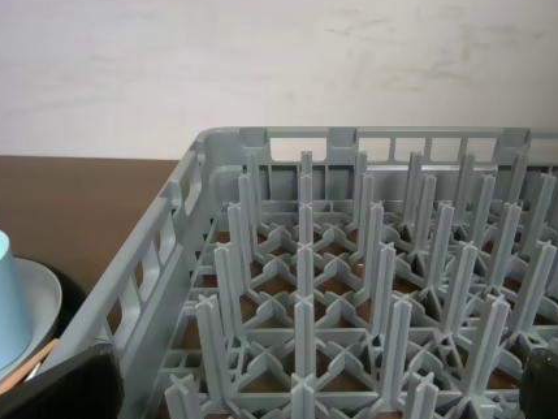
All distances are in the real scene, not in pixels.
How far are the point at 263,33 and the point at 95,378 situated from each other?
0.535 meters

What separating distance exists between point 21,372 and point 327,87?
45.9 cm

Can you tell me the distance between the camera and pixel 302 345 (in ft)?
0.879

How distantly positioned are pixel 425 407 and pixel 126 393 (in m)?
0.158

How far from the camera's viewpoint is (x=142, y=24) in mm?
572

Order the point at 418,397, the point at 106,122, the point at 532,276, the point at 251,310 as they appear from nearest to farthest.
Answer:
the point at 418,397
the point at 532,276
the point at 251,310
the point at 106,122

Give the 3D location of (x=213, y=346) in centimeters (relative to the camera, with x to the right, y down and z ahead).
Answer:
(-3.8, 8.1, 25.2)

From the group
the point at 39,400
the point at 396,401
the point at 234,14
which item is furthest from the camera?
the point at 234,14

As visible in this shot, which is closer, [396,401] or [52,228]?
[396,401]

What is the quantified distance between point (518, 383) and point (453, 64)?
41.7 centimetres

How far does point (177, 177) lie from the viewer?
0.354 meters

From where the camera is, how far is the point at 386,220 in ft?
1.492

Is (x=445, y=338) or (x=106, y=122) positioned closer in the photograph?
(x=445, y=338)

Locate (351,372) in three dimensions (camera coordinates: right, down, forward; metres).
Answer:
(0.049, 0.108, 0.275)

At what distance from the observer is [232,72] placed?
1.917ft

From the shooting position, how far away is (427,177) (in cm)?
39.3

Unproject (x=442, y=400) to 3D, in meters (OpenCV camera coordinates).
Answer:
(0.102, 0.119, 0.251)

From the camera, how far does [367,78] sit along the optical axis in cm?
56.1

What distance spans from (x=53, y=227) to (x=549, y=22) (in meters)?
0.643

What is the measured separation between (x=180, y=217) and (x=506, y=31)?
1.521ft

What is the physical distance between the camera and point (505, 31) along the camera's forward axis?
509 mm

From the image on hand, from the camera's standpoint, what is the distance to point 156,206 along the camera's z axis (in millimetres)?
312

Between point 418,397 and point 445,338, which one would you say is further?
point 445,338
